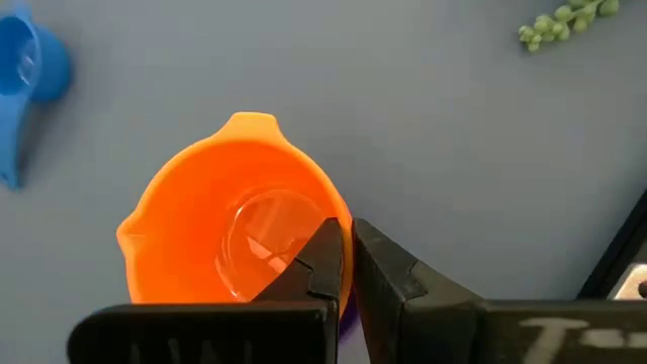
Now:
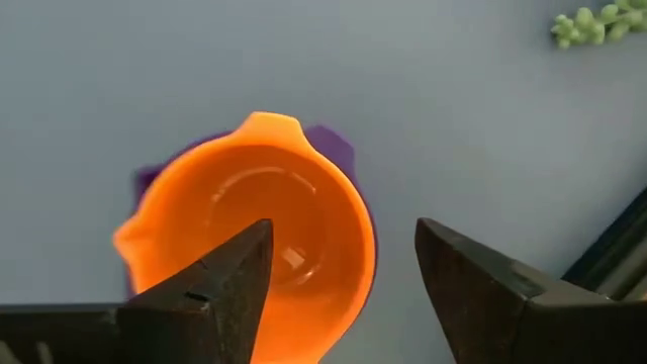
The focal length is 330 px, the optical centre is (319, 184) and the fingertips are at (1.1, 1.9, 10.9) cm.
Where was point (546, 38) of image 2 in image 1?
[517, 45]
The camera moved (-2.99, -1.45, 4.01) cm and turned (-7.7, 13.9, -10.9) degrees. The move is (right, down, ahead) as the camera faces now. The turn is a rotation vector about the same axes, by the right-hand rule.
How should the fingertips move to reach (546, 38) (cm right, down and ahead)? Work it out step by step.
In image 1: (517, 45)
Lens distortion: small
Corrected for the turn = (517, 45) rotated by (7.7, -13.9, 10.9) degrees = (453, 41)
Shift in x = 453 - 546 = -93 px
Pixels from centre = 453 - 319 = 134 px
Depth = (focal length * move right - pixels from centre * move ahead) / shift = (330 * (-2.99) - 134 * 4.01) / (-93) = (-986.7 - 537.34) / (-93) = -1524.04 / (-93) = 16.4 cm
Right of the camera: about 11.5 cm
Down from the camera: about -7.3 cm
From the fingertips = (right, down, depth) - fingertips = (11.5, -7.3, 16.4) - (1.1, 1.9, 10.9) = (10.4, -9.2, 5.5) cm
Between the fingers? no
